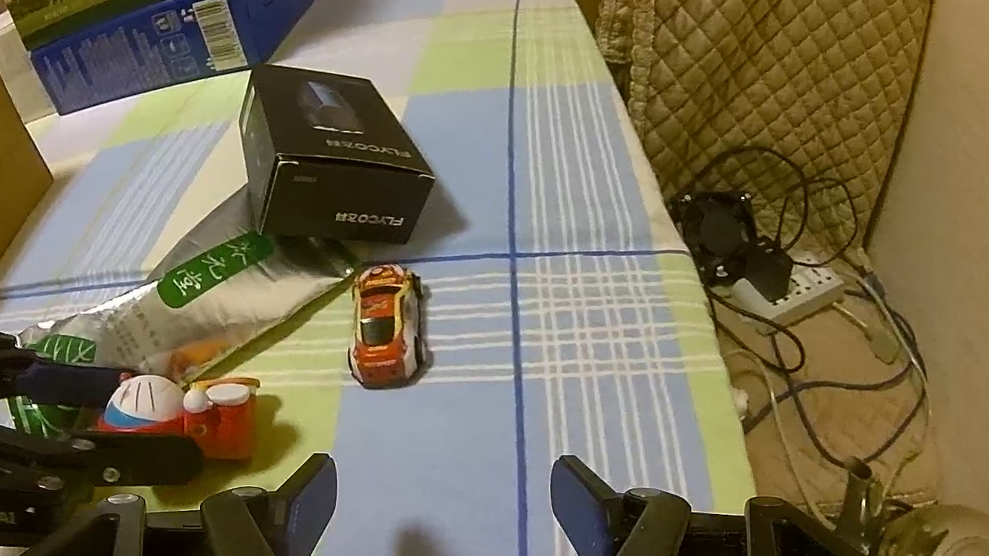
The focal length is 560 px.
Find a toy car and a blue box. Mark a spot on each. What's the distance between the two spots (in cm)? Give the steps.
Toy car: at (388, 342), depth ≈ 23.0 cm
Blue box: at (225, 27), depth ≈ 42.8 cm
Gap in the image plane ≈ 33.1 cm
Depth gap = 42.8 - 23.0 = 19.8 cm
Distance = √(gap in the image plane² + depth gap²) = √(33.1² + 19.8²) = 38.6 cm
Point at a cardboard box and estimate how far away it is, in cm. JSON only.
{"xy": [334, 166], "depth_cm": 23.7}
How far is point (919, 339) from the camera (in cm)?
53.2
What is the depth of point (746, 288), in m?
0.612
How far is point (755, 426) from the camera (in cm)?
52.4
